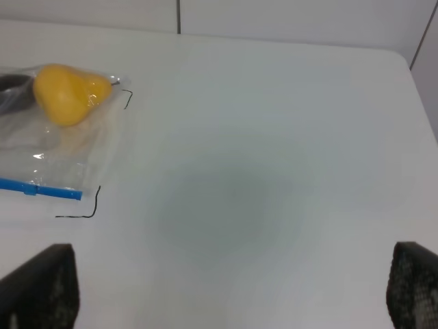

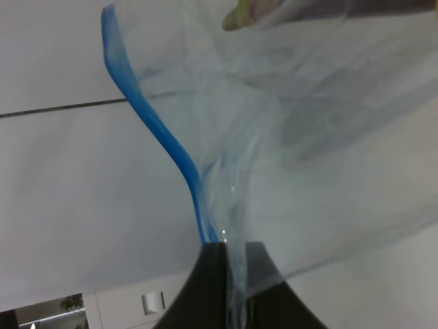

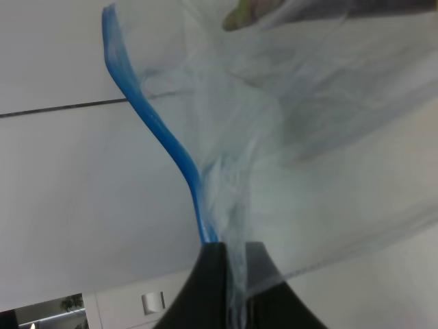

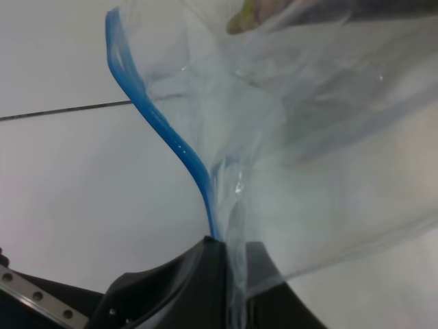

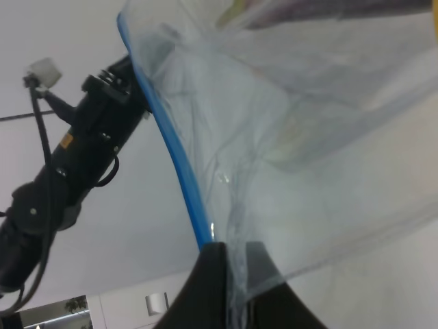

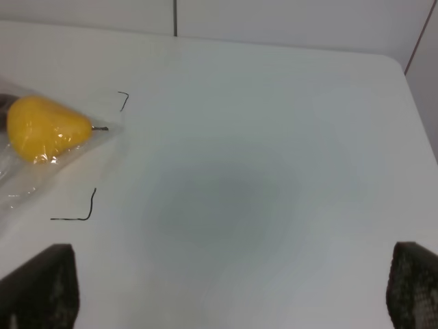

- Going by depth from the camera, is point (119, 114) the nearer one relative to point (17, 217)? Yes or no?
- no
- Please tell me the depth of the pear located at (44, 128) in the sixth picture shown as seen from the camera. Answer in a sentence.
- The image puts the pear located at (44, 128) in the sixth picture shown at a depth of 49.3 cm.
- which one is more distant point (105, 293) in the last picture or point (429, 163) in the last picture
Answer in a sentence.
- When point (105, 293) in the last picture and point (429, 163) in the last picture are compared by camera distance, the farther is point (429, 163) in the last picture.
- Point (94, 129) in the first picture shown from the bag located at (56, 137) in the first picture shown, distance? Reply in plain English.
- Straight-line distance, point (94, 129) in the first picture shown to the bag located at (56, 137) in the first picture shown: 4.9 cm.
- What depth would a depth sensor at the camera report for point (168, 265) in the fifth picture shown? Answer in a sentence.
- The camera is separated from point (168, 265) in the fifth picture shown by 64.9 cm.
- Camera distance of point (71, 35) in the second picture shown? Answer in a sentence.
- The range from the camera to point (71, 35) in the second picture shown is 45.7 cm.
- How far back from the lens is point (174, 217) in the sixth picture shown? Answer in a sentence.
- The distance from the camera to point (174, 217) in the sixth picture shown comes out to 45.4 cm.
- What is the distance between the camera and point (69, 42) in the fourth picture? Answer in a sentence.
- The range from the camera to point (69, 42) in the fourth picture is 46.3 cm.
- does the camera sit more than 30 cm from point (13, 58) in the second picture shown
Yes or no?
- yes
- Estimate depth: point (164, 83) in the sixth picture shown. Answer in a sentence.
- The depth of point (164, 83) in the sixth picture shown is 61.5 cm.
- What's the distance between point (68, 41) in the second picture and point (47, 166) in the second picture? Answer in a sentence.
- Point (68, 41) in the second picture and point (47, 166) in the second picture are 14.0 cm apart.
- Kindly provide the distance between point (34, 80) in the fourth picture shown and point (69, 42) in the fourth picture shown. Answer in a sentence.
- Measured in 3D, the distance from point (34, 80) in the fourth picture shown to point (69, 42) in the fourth picture shown is 5.7 cm.
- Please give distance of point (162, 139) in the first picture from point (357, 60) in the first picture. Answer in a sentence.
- A straight line from point (162, 139) in the first picture to point (357, 60) in the first picture would be 33.1 cm long.
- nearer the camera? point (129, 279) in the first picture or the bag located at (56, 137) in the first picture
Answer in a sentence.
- Of point (129, 279) in the first picture and the bag located at (56, 137) in the first picture, the lower depth value goes to point (129, 279) in the first picture.
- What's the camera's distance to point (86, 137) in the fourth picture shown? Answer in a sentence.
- The distance from the camera to point (86, 137) in the fourth picture shown comes out to 44.3 cm.
